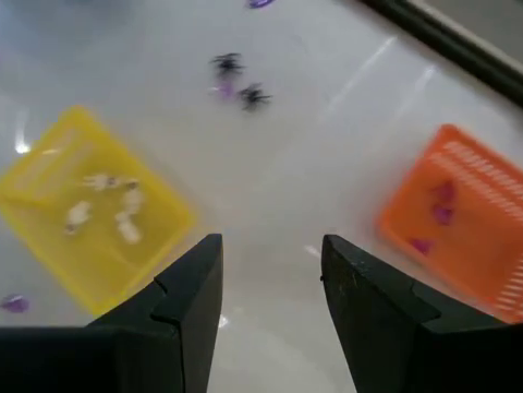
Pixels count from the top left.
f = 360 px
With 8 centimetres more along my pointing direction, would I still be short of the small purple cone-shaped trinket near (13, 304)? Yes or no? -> yes
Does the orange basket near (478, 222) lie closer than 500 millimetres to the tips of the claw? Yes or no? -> yes
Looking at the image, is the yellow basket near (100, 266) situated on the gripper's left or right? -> The yellow basket near (100, 266)? left.
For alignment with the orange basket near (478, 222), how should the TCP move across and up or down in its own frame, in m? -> To line the gripper up with the orange basket near (478, 222) in its own frame, it should move 0.210 metres to the right and 0.087 metres down.
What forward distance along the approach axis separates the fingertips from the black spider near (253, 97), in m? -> Still 0.283 metres.
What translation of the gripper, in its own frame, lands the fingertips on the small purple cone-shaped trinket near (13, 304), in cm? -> It's 23.3 centimetres to the left, 16.0 centimetres down and 18.0 centimetres forward.
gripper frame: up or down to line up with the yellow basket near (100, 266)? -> To aim directly at the yellow basket near (100, 266), the end effector must shift, in its own frame, down.
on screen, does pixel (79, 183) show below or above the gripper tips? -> Pixel (79, 183) appears above the gripper tips in the picture.
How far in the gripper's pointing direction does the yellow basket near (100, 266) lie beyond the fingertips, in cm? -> 19.1 centimetres from the fingertips.
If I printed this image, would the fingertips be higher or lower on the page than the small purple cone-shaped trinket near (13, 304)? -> In the image, the fingertips appear higher than the small purple cone-shaped trinket near (13, 304).
